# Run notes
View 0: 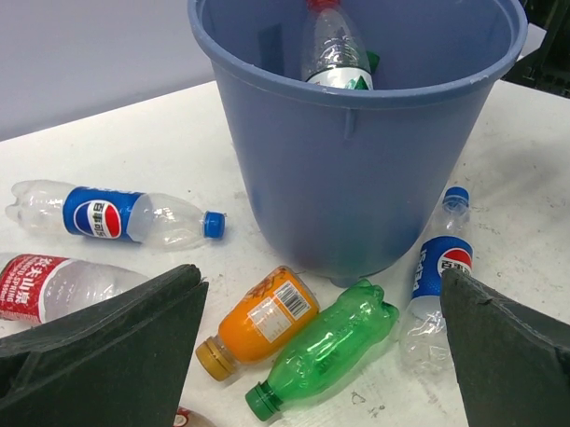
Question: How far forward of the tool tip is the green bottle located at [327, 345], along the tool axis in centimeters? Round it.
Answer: 7 centimetres

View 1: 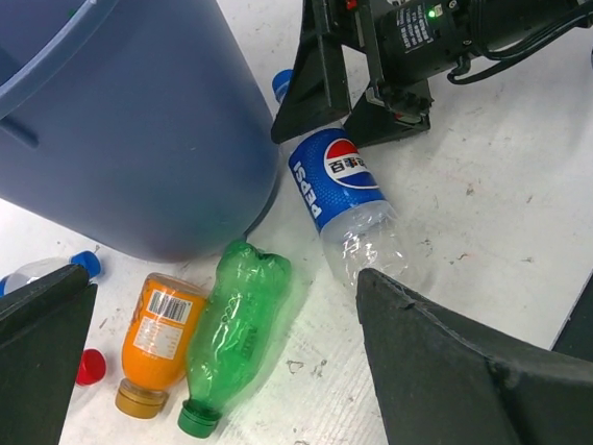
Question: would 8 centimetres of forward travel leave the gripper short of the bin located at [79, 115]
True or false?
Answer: true

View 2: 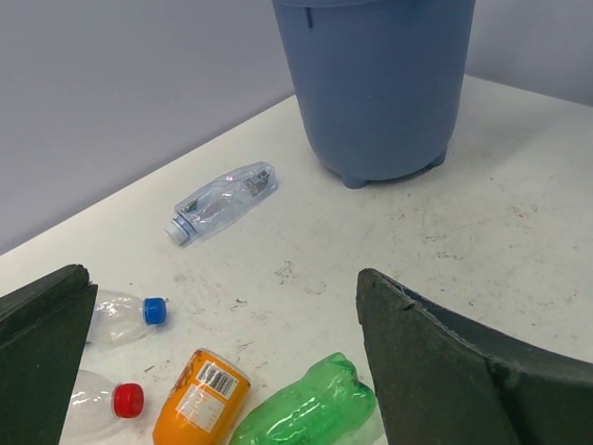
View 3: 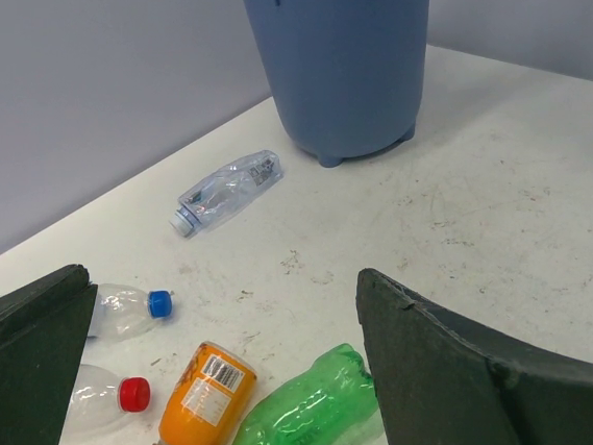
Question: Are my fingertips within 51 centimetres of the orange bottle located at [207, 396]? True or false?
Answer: true

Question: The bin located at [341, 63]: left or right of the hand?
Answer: right

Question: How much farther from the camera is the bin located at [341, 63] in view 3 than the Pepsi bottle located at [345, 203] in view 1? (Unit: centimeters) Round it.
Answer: 17 centimetres

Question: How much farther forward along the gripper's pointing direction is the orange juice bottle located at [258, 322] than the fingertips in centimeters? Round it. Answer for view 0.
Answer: 9 centimetres

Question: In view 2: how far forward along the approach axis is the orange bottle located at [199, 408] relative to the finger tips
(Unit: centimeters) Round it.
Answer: 4 centimetres

